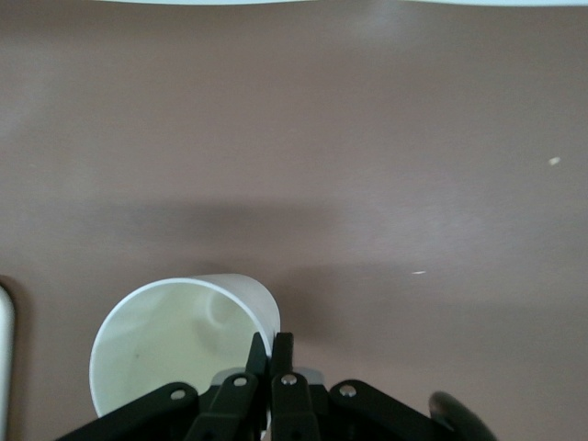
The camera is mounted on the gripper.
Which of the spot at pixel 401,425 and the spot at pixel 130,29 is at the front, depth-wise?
the spot at pixel 401,425

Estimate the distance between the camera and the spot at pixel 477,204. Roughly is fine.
0.26m

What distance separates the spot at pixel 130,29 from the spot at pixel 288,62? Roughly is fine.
0.13m

